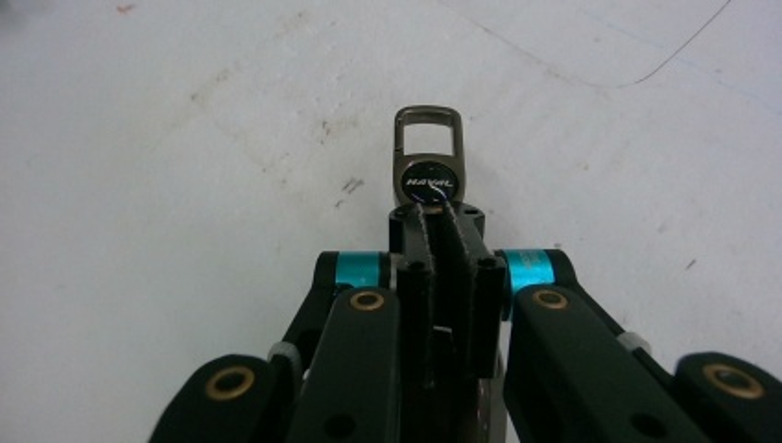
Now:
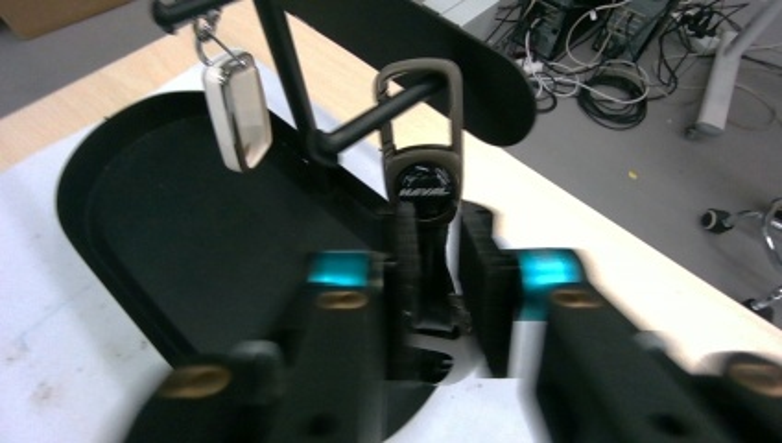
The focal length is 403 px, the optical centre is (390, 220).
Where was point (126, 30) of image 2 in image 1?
out of view
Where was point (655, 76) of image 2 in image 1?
out of view
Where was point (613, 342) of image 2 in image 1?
on the gripper
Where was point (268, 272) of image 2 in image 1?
out of view
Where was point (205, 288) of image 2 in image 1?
out of view
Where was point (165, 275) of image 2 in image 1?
out of view
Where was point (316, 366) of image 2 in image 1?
on the gripper
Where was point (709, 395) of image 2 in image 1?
on the gripper
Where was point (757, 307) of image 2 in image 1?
out of view
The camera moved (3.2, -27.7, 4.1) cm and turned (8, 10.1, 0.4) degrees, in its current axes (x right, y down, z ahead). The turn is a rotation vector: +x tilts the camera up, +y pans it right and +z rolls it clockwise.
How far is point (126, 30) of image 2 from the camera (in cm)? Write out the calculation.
Same point in image 1: out of view, so can't triangulate
Depth ≈ 134.9 cm
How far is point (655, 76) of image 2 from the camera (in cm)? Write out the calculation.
Same point in image 1: out of view, so can't triangulate
Depth ≈ 134.5 cm
